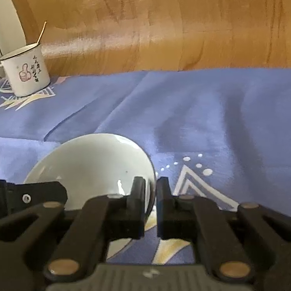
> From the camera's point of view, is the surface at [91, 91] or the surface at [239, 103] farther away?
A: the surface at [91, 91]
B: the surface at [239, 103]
A
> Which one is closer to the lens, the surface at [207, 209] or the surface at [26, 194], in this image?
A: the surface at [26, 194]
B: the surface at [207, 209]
B
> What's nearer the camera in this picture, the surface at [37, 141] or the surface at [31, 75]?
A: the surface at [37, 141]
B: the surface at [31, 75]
A
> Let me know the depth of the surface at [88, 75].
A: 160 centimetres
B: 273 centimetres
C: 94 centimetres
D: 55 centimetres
D
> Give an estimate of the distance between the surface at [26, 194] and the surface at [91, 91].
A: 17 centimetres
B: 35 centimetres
B
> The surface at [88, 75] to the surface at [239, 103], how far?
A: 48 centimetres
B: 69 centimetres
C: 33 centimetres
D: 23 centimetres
C
